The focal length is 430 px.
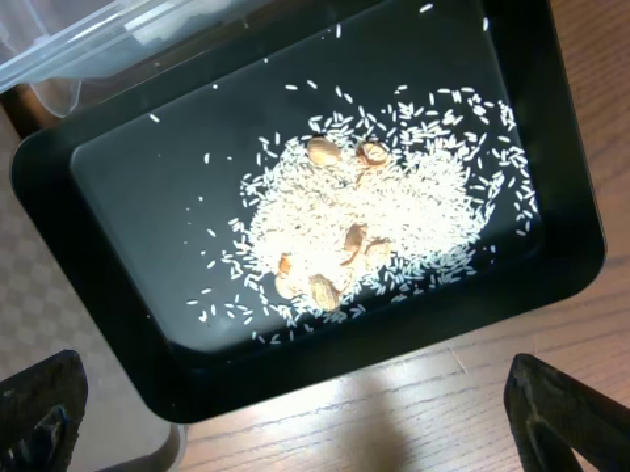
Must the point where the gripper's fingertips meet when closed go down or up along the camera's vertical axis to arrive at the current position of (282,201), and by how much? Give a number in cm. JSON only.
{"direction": "up", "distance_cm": 5.5}

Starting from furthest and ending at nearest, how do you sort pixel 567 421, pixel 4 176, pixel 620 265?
pixel 620 265, pixel 4 176, pixel 567 421

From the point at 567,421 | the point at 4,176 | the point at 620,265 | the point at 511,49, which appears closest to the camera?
the point at 567,421

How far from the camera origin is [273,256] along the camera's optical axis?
26.1cm

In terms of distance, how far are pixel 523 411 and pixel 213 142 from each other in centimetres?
20.2

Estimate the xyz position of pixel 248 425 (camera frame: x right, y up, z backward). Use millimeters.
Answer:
(-49, -138, -308)

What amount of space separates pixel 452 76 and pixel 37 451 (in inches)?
9.38

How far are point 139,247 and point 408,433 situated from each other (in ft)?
0.750

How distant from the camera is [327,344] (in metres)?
0.271

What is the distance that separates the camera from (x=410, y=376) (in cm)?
29.7

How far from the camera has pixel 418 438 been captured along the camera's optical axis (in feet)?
1.025

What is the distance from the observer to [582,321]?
0.934ft

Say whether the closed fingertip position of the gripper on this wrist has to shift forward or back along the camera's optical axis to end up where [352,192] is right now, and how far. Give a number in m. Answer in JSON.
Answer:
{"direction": "forward", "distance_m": 0.154}

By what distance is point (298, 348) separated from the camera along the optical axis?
0.911 ft

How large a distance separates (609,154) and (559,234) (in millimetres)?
53

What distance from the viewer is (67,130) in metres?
0.214

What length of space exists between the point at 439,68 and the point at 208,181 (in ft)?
0.469

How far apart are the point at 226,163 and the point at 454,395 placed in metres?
0.220

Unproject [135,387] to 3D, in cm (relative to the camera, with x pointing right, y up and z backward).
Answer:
(-10.5, -8.9, -24.4)

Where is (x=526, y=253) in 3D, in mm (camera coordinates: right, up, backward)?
(128, -11, -266)

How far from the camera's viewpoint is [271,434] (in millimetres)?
311

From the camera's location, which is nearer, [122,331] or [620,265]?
[122,331]

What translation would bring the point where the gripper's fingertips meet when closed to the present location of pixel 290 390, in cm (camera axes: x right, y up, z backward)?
(-0.9, -5.6, -15.4)

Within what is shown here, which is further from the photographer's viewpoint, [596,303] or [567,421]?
[596,303]

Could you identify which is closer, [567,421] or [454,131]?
[567,421]

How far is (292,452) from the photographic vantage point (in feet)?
1.035

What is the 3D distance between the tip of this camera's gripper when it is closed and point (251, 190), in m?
0.169
